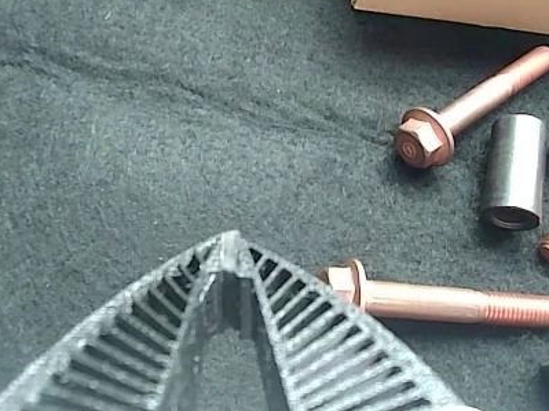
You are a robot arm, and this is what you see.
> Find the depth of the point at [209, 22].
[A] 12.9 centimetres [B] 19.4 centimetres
[B] 19.4 centimetres
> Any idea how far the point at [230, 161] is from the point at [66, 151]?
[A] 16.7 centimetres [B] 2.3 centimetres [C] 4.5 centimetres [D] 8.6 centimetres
[C] 4.5 centimetres
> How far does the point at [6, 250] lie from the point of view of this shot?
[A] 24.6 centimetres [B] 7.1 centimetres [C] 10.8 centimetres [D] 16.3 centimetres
[D] 16.3 centimetres
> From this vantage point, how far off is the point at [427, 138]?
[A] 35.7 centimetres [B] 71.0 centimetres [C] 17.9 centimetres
[C] 17.9 centimetres
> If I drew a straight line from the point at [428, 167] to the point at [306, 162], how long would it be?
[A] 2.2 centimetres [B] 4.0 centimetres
[B] 4.0 centimetres
